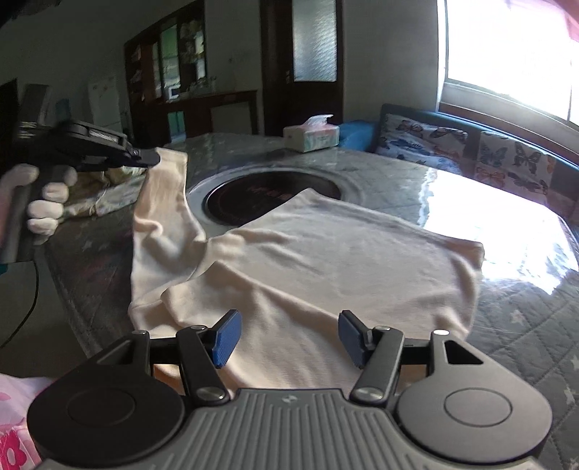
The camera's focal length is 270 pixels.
- Depth estimate for the spot at [460, 114], please.
- 5.4 feet.
- Which is farther from the spot the photo was taken from, the spot at [439, 200] or the spot at [299, 52]?
- The spot at [299, 52].
- How far would I have to move to get from the spot at [299, 52] to the spot at [179, 39] in a straight line?
- 5.9 feet.
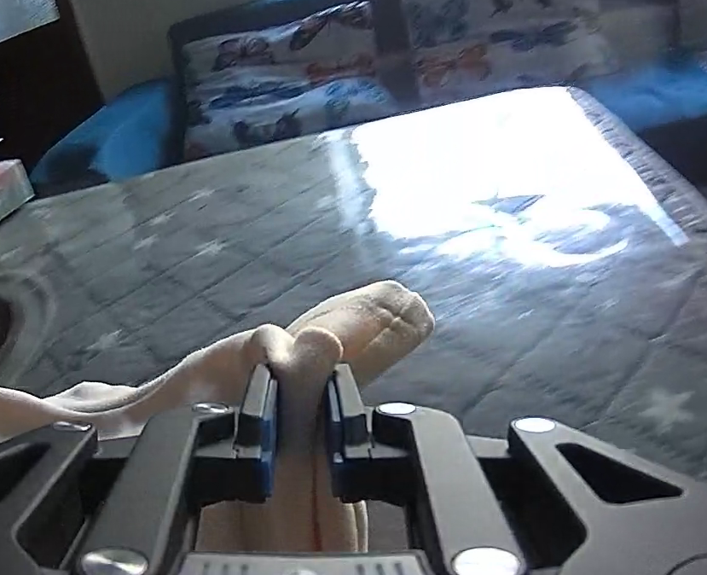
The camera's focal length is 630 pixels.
- Depth estimate for the spot at [571, 319], please.
- 1.1 feet.
- Which is farther from the spot the photo was taken from, the spot at [179, 86] or the spot at [613, 171]?
- The spot at [179, 86].
- How far would I have to move to get from the spot at [628, 61] to the spot at [613, 171] in a straight line?
- 5.0 feet.
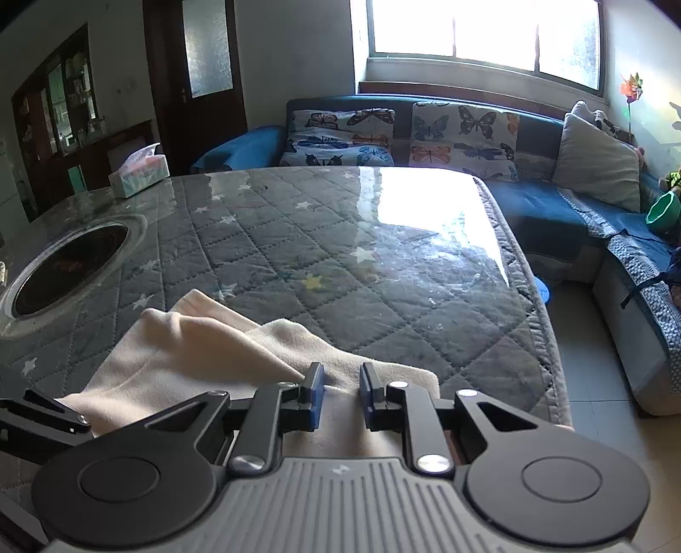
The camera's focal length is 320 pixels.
- Depth estimate for the spot at [363, 161], please.
- 5.0 feet.
- Which is farther from the spot the photo was taken from, the spot at [246, 105] or the spot at [523, 240]?
- The spot at [246, 105].
- How far would I have to move to get from the spot at [246, 105] to the spot at [565, 222] in a straight line?
- 6.8 feet.
